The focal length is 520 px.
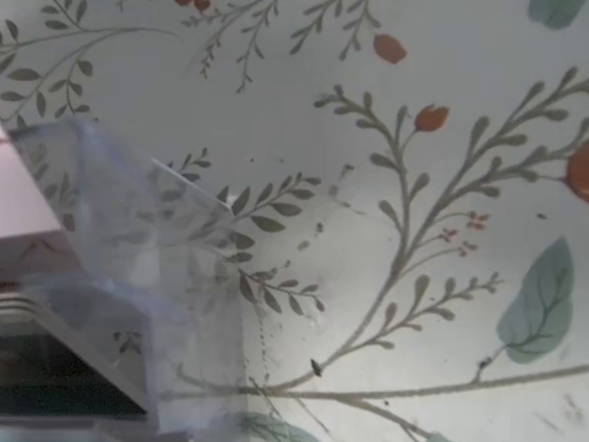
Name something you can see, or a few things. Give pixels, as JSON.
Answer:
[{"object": "clear acrylic rack", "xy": [150, 336]}]

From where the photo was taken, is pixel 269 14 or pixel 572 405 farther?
pixel 269 14

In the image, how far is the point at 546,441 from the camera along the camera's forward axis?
15.2cm

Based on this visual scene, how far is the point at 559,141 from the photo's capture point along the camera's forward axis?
6.29 inches

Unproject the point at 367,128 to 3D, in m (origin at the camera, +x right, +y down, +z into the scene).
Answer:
(0.019, -0.026, 0.165)

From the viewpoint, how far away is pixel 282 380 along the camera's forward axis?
6.30 inches

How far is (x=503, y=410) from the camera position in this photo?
154 mm

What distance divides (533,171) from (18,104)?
0.170 m

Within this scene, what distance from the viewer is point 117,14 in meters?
0.179

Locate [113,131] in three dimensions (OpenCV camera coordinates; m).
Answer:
(-0.065, -0.030, 0.175)

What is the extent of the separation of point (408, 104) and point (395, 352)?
6.7 centimetres

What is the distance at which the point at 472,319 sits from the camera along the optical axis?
0.515 feet

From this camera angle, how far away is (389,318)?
159mm

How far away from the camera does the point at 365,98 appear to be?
166 mm

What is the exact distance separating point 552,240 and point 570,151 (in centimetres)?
2.2

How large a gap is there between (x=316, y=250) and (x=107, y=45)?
0.101 m
